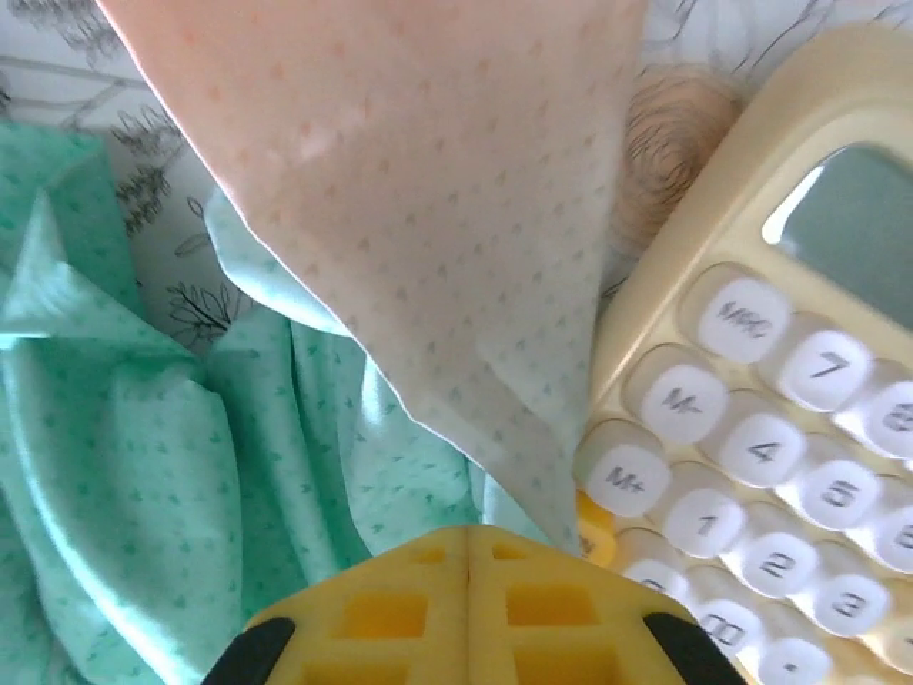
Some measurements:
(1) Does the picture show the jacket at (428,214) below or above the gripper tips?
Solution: Above
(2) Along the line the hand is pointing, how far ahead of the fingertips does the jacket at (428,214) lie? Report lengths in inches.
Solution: 0.8 in
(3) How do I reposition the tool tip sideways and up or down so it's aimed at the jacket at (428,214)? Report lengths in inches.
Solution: Left by 0.2 in and up by 2.1 in
